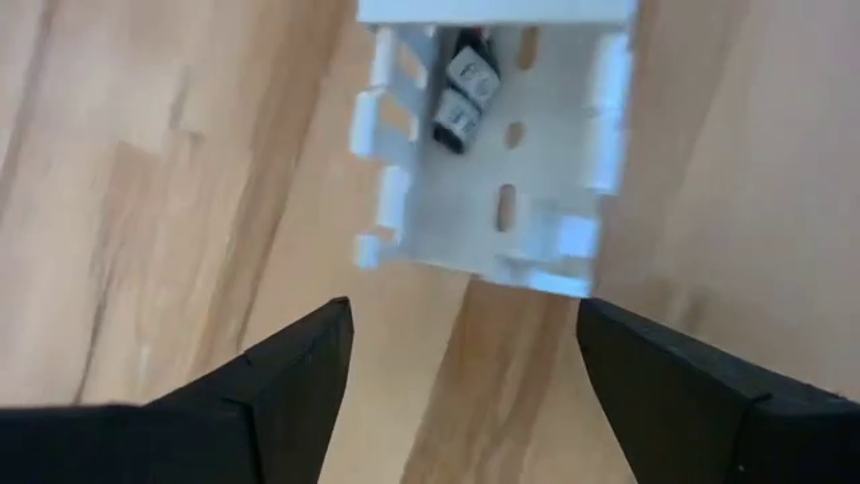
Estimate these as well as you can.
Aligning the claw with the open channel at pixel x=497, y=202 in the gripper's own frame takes 0.9cm right and 2.4cm up.
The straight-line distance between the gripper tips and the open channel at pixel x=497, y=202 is 3.7cm.
